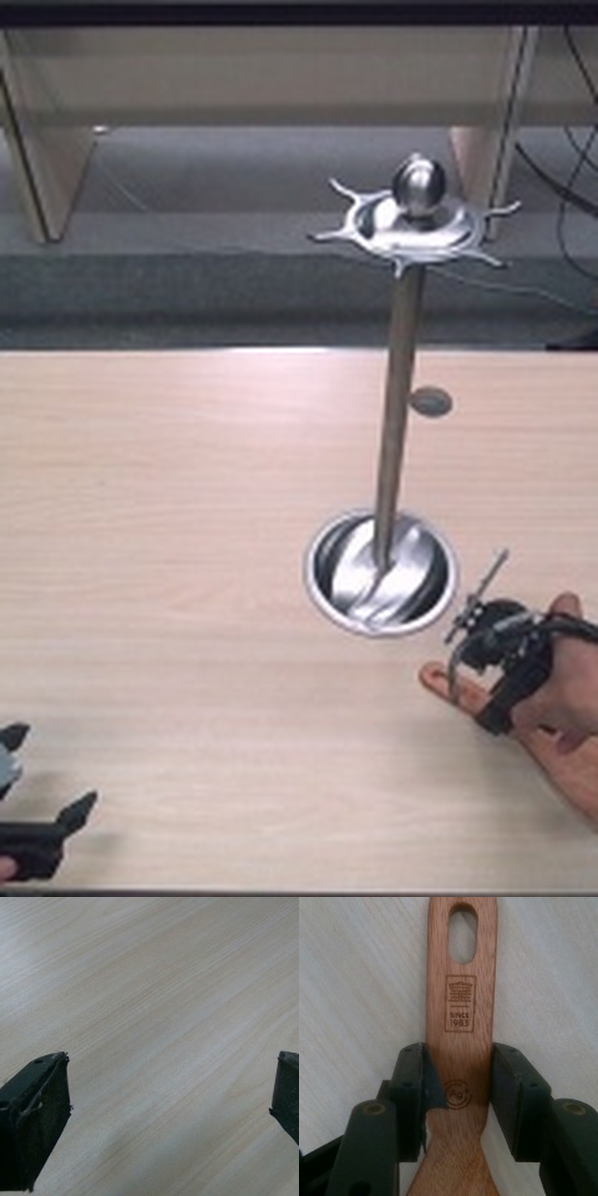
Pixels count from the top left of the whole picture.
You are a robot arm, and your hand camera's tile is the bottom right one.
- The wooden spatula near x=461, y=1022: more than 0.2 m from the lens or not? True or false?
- false
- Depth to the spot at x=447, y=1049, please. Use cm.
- 8.9 cm
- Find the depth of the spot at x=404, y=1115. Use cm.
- 7.3 cm
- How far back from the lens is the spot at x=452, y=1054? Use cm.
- 9.0 cm
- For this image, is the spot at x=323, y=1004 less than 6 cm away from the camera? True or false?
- false
